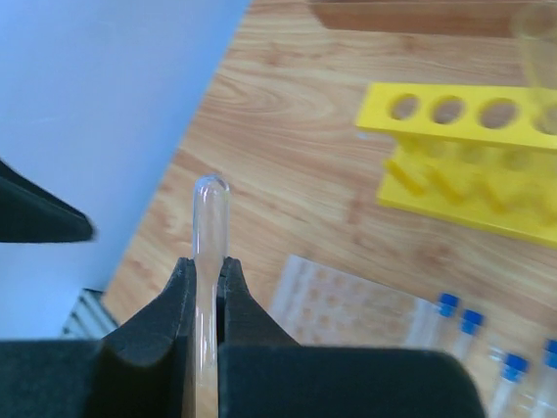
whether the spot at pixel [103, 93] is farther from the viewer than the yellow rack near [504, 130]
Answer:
Yes.
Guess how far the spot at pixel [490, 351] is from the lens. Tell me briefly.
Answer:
324 millimetres from the camera.
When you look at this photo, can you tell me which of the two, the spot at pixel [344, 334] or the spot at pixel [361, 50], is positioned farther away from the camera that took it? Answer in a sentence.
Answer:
I think the spot at pixel [361, 50].
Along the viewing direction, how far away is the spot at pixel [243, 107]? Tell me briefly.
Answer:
Maybe 571 millimetres.
